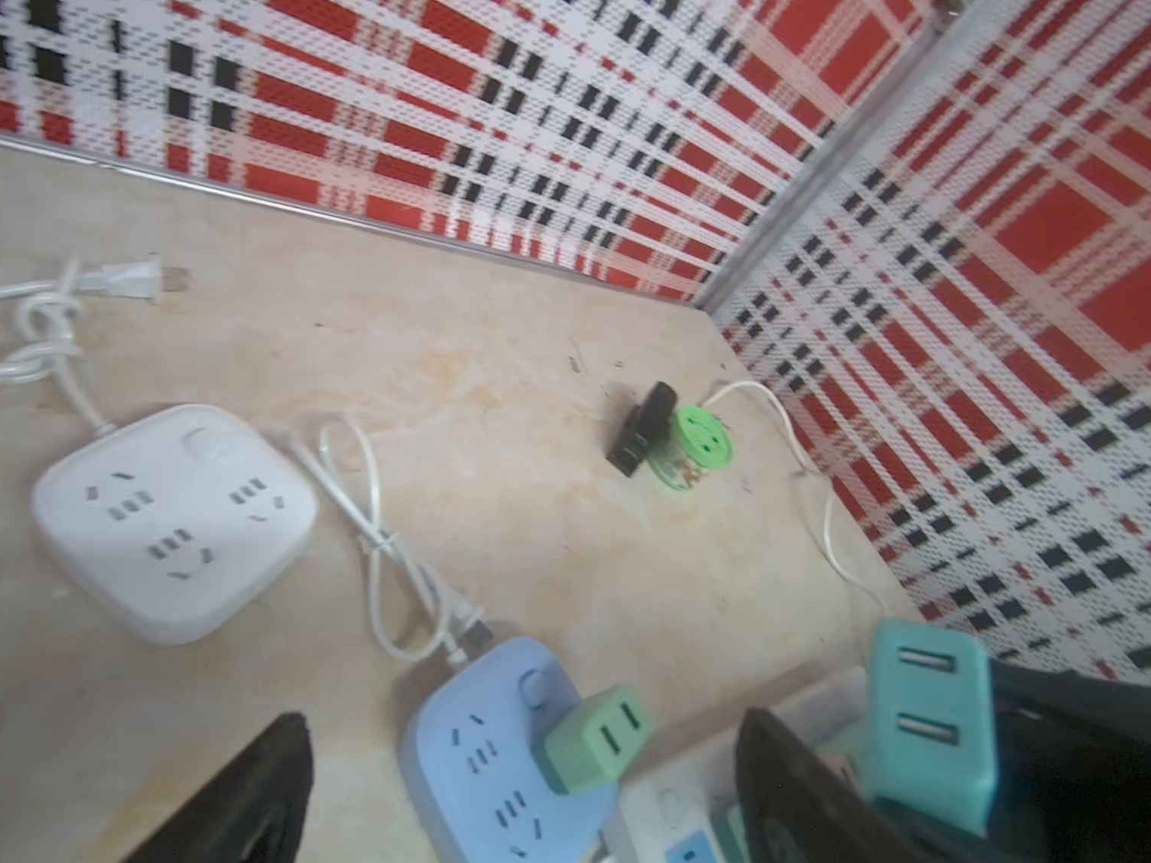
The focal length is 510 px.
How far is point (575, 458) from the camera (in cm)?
46.5
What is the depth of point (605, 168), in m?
0.638
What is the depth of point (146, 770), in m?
0.212
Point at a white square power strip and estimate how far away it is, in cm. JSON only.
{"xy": [176, 510], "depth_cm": 24.5}
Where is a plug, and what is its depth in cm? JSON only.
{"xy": [591, 748], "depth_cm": 23.1}
